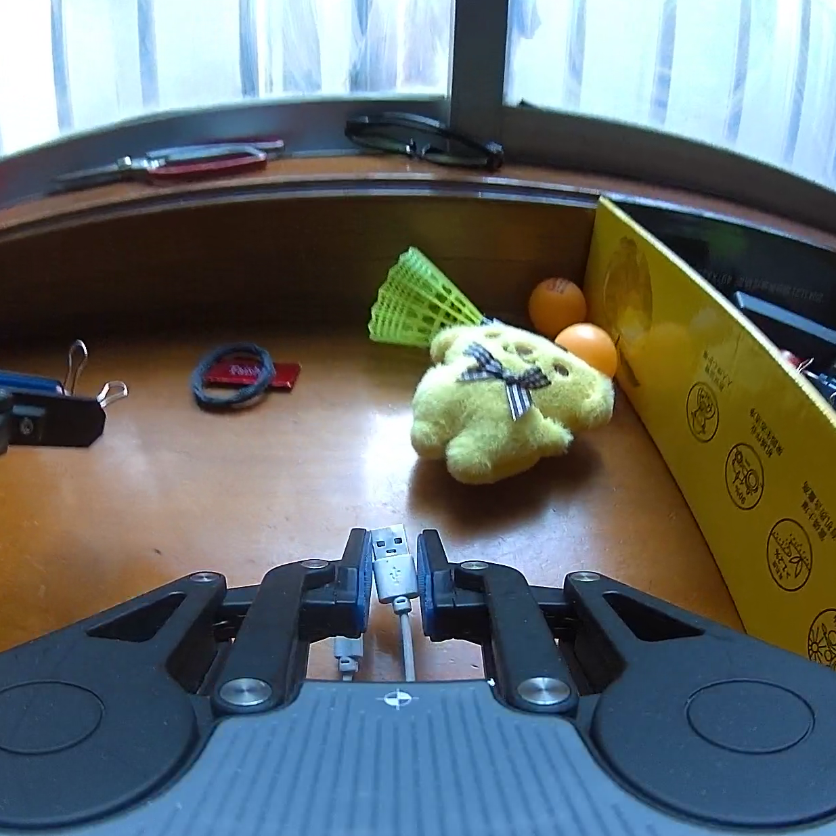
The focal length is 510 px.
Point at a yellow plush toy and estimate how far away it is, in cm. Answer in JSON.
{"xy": [504, 399], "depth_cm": 21.7}
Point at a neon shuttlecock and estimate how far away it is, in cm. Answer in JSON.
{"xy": [418, 300], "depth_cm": 29.9}
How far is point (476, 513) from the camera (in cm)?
22.5
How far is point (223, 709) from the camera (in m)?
0.052
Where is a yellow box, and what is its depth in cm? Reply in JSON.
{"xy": [820, 554], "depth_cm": 12.8}
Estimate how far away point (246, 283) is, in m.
0.340
